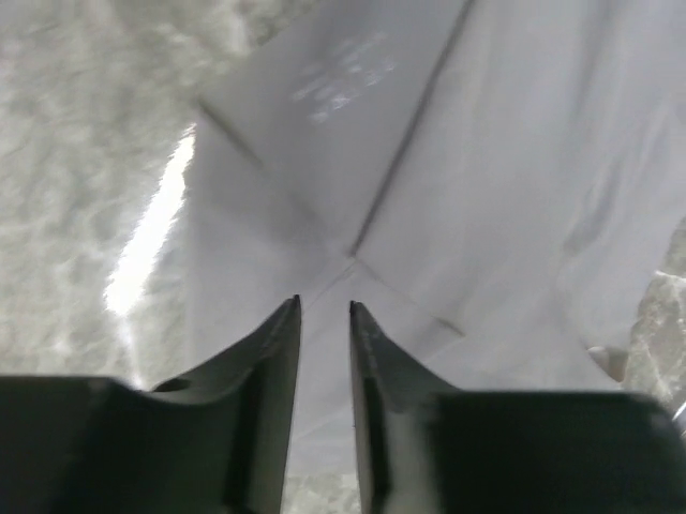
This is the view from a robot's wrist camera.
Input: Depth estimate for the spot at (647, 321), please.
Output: ~23.3 centimeters
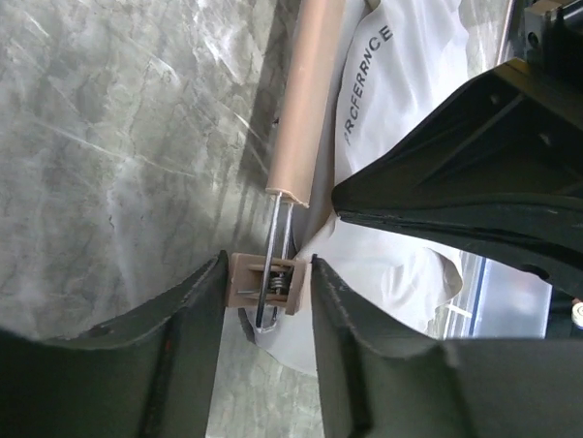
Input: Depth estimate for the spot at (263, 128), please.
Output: ~16.5 centimeters
